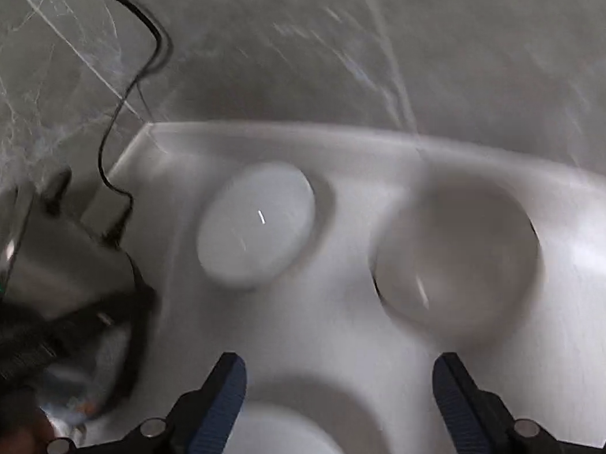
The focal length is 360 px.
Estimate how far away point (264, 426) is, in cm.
27.2
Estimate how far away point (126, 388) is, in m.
0.340
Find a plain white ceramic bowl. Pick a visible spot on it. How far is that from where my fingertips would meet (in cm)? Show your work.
Where the fingertips would meet: pixel (341, 365), depth ≈ 12.9 cm
Plain white ceramic bowl: pixel (257, 222), depth ≈ 31.2 cm
Ahead = object depth − fingertip depth = 31.2 − 12.9 = 18.3 cm
Right of the fingertips ≈ -7.4 cm
Down from the fingertips ≈ -7.7 cm
Total distance = √(ahead² + right² + down²) = √(18.3² + (-7.4)² + (-7.7)²) = 21.2 cm
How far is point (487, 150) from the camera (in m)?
0.252
